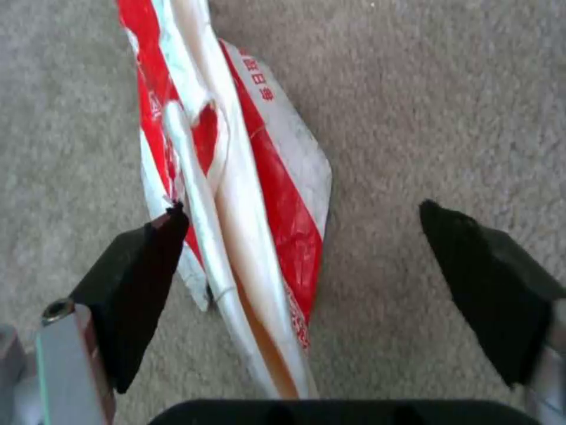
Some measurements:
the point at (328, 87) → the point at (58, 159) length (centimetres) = 15.2
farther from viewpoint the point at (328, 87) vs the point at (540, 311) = point at (328, 87)
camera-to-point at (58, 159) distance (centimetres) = 16.0
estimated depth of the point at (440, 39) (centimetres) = 12.8
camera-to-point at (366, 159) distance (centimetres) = 12.9
